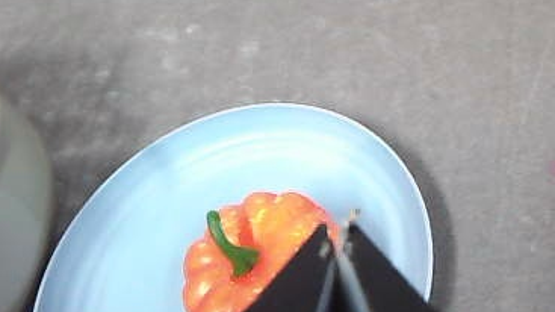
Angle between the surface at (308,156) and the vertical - 69°
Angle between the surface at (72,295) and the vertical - 37°
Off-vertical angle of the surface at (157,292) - 89°
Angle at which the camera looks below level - 50°
